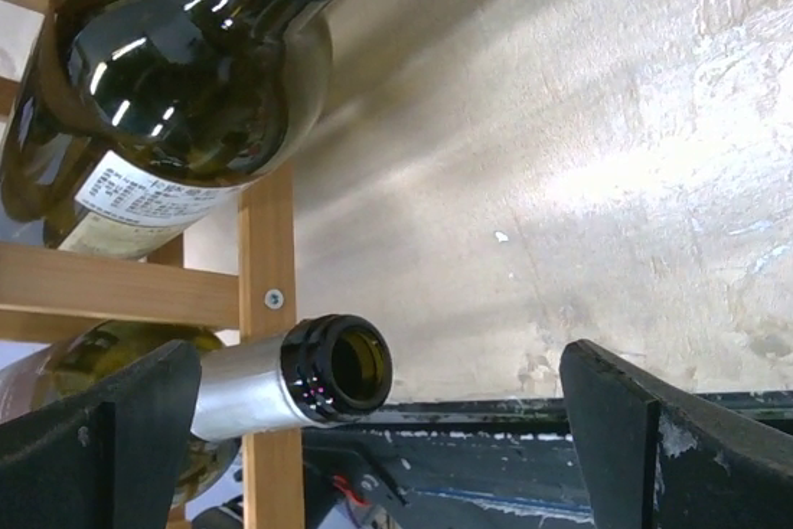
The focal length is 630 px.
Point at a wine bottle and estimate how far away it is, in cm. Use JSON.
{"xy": [169, 103], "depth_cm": 14.9}
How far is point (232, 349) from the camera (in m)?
0.181
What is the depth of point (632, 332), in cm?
26.0
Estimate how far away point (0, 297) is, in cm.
18.3
